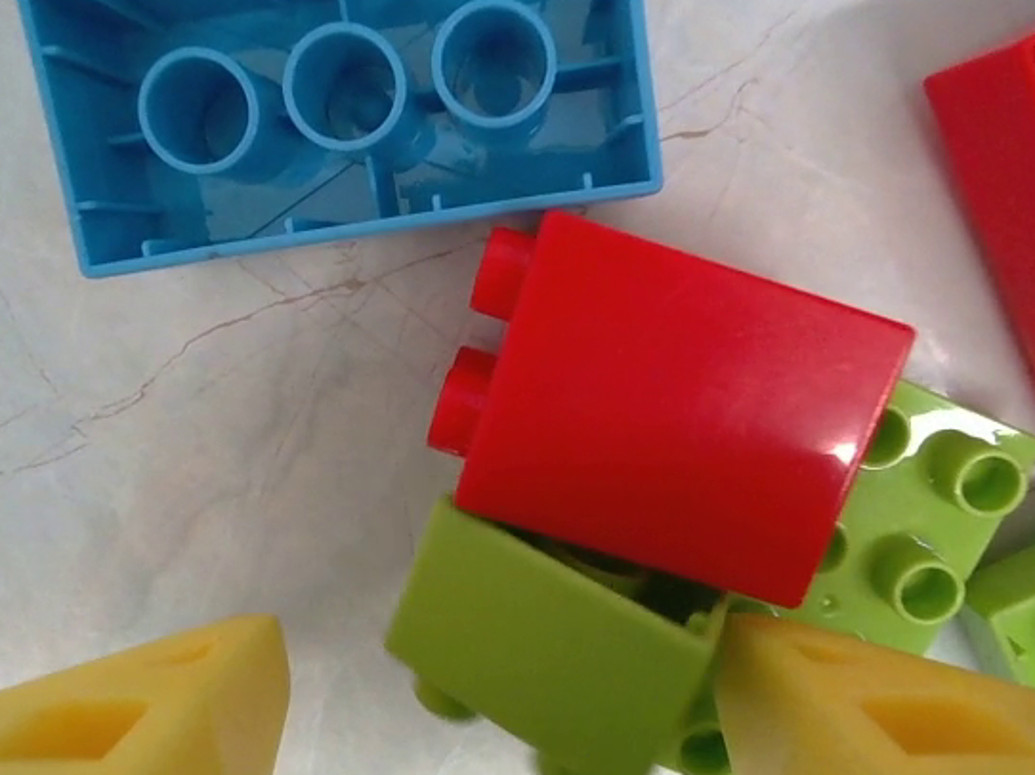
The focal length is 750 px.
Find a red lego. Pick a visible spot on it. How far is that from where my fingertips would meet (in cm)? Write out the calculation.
Where the fingertips would meet: pixel (501, 654), depth: about 9.3 cm
Red lego: pixel (673, 415), depth: about 7.4 cm
Ahead = object depth - fingertip depth = 7.4 - 9.3 = -1.9 cm
Right of the fingertips: about 1.7 cm
Down from the fingertips: about -3.1 cm
Total distance = sqrt(ahead^2 + right^2 + down^2) = sqrt((-1.9)^2 + 1.7^2 + (-3.1)^2) = 4.0 cm
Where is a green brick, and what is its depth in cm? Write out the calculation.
Pixel: (512, 636)
Edges: (400, 606), (684, 719)
Size in the image = sqrt((684 - 400)^2 + (719 - 606)^2) = 306 px
Actual size: about 3.2 cm
Depth = focal length * actual size / size in the image = 750 * 3.2 / 306 = 7.8 cm
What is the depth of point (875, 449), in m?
0.09
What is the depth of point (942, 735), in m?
0.07
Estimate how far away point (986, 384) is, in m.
0.10
